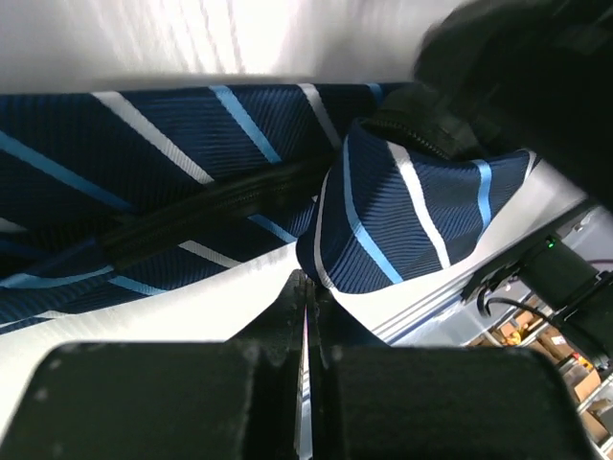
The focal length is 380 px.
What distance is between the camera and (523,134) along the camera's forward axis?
73 mm

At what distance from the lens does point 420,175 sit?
0.295 ft

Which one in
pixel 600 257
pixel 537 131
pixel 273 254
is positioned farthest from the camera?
pixel 600 257

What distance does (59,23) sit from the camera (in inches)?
2.48

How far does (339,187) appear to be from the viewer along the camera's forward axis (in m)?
0.102

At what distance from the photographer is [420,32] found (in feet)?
0.361

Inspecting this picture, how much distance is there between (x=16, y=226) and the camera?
0.274 feet

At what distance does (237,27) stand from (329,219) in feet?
0.175

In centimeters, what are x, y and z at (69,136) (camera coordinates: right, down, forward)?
(-5.0, -2.0, 7.6)

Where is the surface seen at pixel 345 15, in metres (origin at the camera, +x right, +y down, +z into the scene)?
(0.009, -0.054, 0.093)

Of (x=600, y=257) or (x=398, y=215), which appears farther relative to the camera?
(x=600, y=257)

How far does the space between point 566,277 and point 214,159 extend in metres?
0.417

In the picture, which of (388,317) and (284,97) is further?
(388,317)

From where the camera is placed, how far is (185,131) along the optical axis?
90 mm

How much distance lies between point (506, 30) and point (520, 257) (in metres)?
0.383

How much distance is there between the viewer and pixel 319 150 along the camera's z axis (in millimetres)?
119

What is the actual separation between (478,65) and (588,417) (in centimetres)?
451.4

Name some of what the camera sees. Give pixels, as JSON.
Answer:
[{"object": "navy tie", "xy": [383, 225]}]
